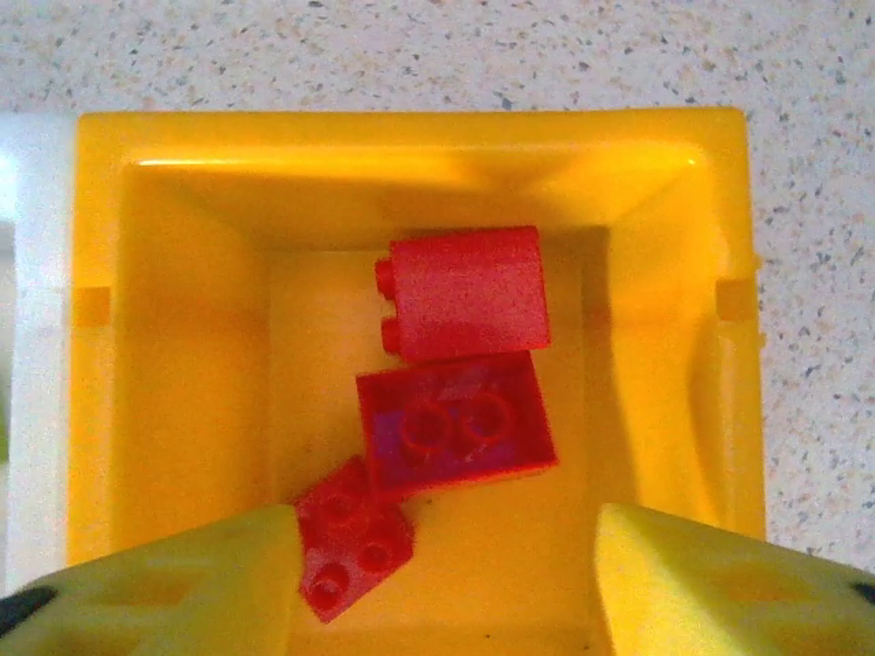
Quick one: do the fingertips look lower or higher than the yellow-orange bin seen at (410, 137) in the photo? lower
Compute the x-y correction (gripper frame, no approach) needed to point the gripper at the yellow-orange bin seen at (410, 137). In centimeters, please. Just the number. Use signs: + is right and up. (-0.7, 6.2)
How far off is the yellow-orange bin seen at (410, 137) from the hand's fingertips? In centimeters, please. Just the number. 6.9
